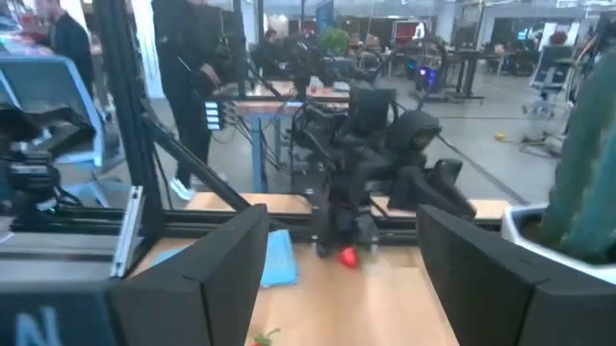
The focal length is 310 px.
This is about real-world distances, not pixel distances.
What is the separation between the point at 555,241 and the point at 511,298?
0.40 m

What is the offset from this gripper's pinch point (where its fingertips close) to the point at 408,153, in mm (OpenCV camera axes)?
(122, -42, 300)

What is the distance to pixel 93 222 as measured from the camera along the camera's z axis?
62.6 cm

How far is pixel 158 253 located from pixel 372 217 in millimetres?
399

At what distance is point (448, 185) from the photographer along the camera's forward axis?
37.8cm

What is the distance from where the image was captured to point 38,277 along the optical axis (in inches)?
19.57

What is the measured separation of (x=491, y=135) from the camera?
4.04 meters

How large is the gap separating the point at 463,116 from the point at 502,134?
0.70m

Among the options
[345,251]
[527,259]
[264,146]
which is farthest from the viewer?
[264,146]

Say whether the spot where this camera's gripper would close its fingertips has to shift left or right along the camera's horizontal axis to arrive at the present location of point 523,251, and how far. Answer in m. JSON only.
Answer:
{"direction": "right", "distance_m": 0.038}

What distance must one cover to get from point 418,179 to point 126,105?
1.533 ft

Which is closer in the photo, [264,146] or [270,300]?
[270,300]

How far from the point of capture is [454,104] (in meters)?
4.93

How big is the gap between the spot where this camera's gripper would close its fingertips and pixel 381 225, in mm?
525

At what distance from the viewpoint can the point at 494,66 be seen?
15.159 ft

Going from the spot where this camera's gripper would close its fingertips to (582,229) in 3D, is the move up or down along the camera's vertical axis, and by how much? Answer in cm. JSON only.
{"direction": "down", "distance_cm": 4.7}

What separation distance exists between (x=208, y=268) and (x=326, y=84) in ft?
7.54

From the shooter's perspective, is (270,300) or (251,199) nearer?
(270,300)

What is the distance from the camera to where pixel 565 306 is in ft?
0.16

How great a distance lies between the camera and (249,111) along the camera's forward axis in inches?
62.09

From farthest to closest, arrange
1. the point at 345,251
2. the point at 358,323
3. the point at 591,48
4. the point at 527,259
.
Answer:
the point at 591,48 > the point at 345,251 > the point at 358,323 > the point at 527,259

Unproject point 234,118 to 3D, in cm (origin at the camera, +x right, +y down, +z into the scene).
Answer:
(-39.0, -28.2, 167.7)

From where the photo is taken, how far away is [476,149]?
3560 mm

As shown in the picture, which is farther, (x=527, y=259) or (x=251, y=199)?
(x=251, y=199)

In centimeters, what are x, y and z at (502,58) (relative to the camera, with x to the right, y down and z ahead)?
(288.8, -167.0, 456.8)

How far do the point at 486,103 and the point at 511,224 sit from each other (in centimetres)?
511.2

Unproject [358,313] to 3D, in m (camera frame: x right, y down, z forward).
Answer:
(0.071, 0.198, 0.431)
